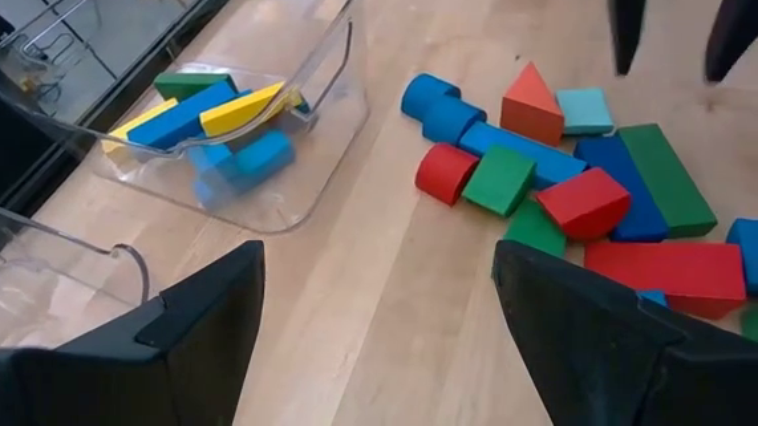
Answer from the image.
[request] What about the green block at <685, 209>, within 520 millimeters of the jaw tips?
A. No B. Yes
[reply] B
[request] From the tips of the fingers, how far forward along the approach axis is the green cube at <535, 231>?
A. 123 millimeters B. 59 millimeters
[reply] A
[request] How far must I translate sideways so my jaws align with the long yellow block at <151, 113>?
A. left: 168 millimeters B. right: 168 millimeters
[reply] A
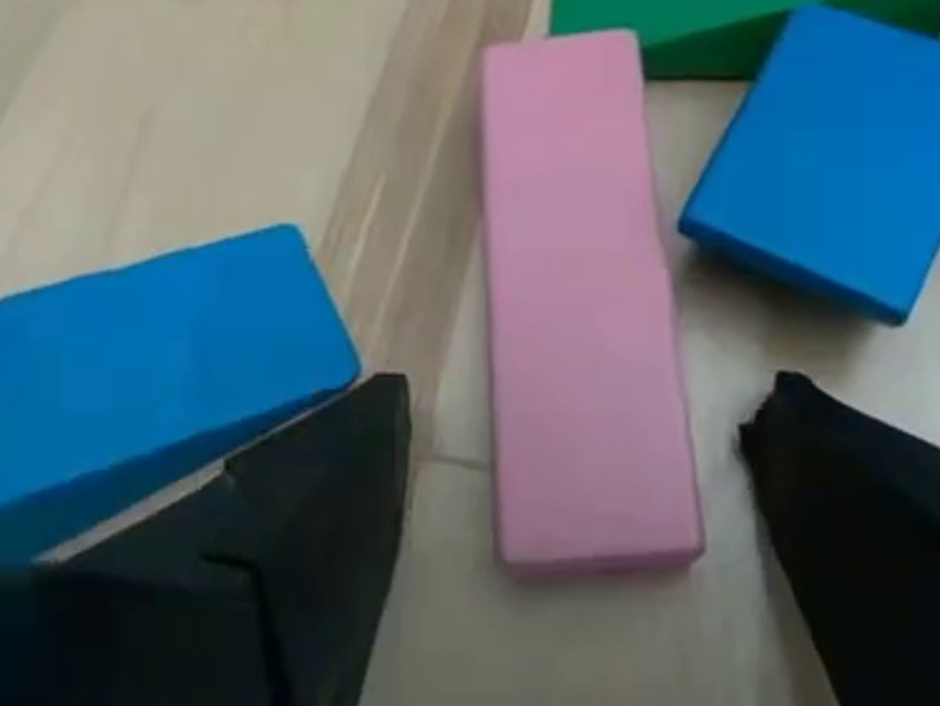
[request] What about the long blue block at <6, 413>, within 40 millimeters of the jaw tips?
A. Yes B. No
[reply] B
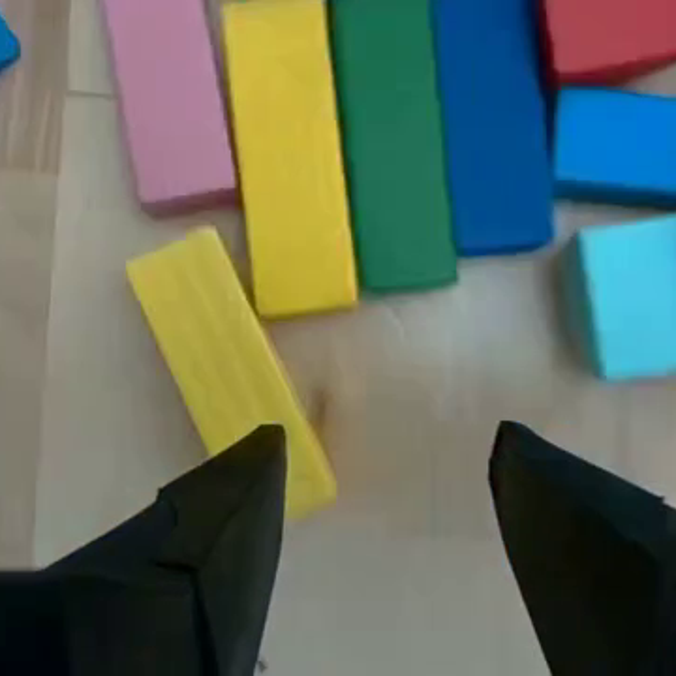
[request] What about the long blue block at <656, 151>, within 200 millimeters of the jaw tips?
A. No B. Yes
[reply] B
